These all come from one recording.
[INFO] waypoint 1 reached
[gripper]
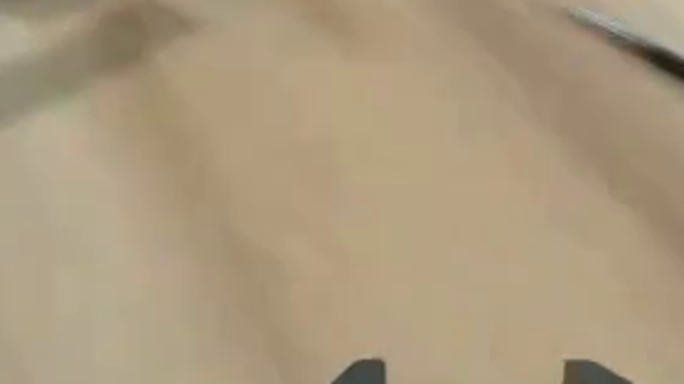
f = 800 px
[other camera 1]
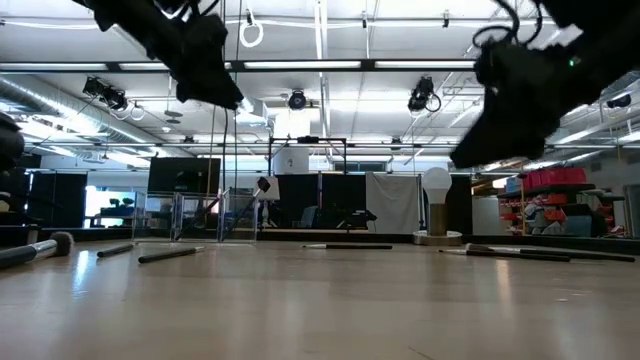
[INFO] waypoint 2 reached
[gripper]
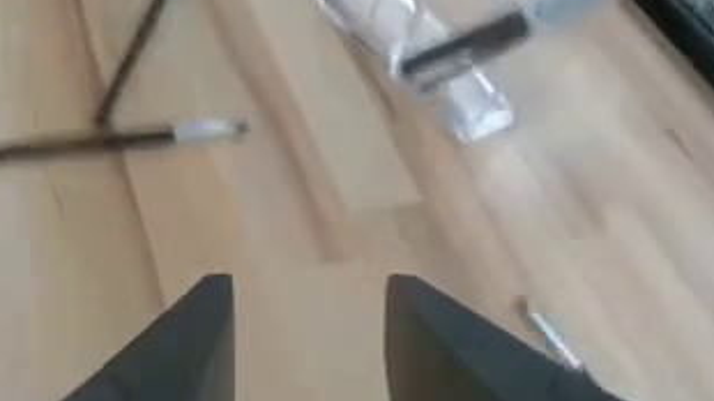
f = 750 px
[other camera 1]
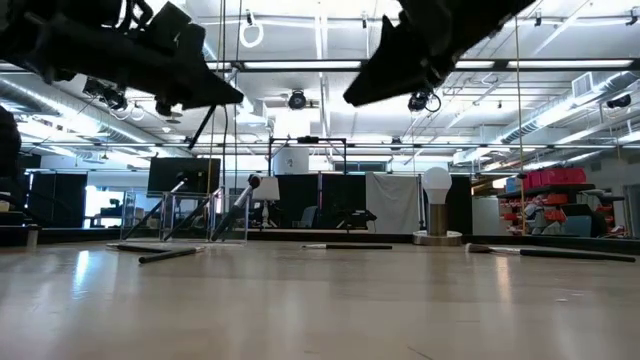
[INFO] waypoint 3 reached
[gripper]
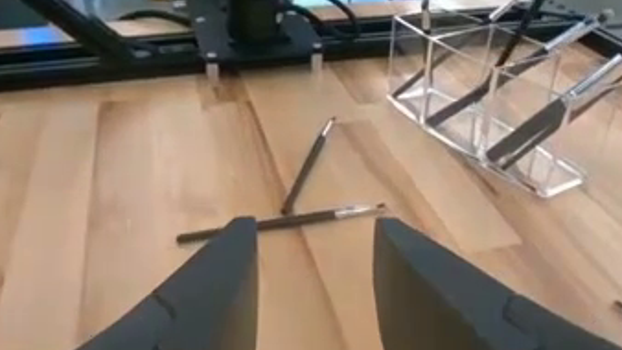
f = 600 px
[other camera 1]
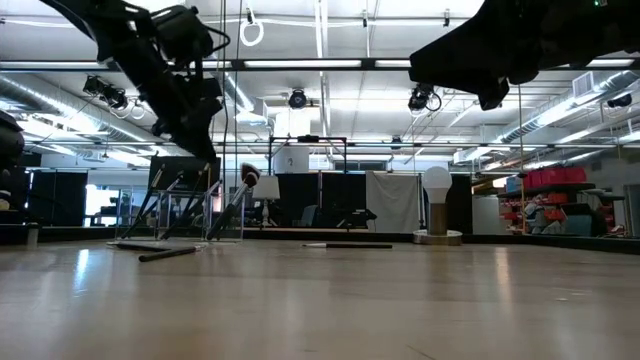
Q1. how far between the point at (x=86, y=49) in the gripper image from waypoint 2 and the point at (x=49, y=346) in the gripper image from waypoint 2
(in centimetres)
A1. 15.7 cm

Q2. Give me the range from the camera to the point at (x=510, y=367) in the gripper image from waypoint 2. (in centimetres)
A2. 7.9 cm

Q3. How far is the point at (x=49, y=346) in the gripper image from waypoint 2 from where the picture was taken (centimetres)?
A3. 25.3 cm

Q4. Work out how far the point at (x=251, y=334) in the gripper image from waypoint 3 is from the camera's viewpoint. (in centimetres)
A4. 8.9 cm

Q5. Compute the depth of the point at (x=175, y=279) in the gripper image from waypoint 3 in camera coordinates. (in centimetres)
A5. 7.8 cm

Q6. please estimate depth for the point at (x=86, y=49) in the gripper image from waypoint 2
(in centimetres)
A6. 34.5 cm

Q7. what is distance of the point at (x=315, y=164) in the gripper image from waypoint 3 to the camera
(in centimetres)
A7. 46.2 cm

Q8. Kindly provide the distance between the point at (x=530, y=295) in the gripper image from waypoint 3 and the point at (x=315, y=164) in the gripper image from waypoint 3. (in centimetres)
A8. 18.0 cm

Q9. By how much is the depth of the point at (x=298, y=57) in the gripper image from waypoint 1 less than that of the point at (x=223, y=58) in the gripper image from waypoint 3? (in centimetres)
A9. 24.4 cm

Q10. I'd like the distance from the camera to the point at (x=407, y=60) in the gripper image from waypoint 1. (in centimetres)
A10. 31.7 cm

